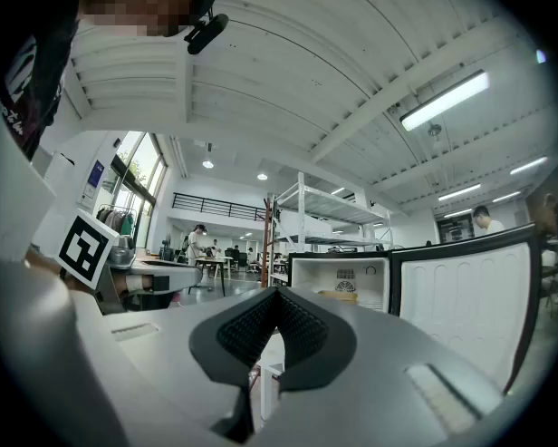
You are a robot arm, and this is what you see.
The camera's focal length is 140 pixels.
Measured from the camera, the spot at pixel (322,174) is 2.2 metres away.
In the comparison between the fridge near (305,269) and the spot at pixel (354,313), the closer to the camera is the spot at pixel (354,313).
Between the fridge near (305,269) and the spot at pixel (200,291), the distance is 2.9 metres.
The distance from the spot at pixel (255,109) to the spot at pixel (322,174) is 1.5 metres.
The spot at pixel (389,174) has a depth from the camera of 2.3 metres.
